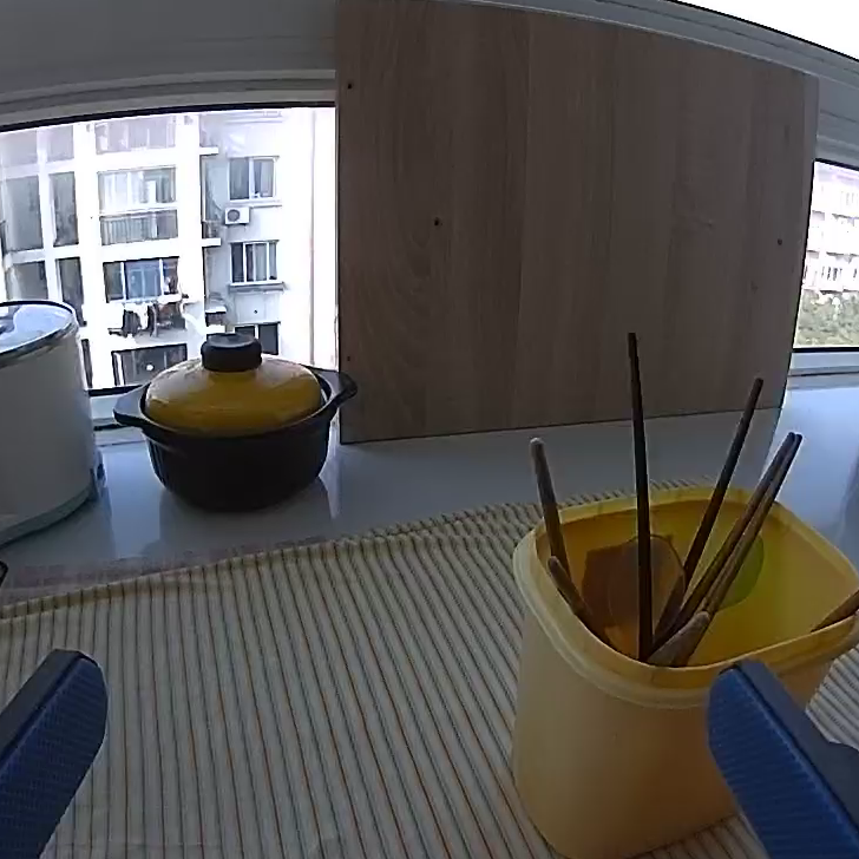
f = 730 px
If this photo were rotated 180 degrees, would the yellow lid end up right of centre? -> yes
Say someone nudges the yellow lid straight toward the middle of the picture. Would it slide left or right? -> right
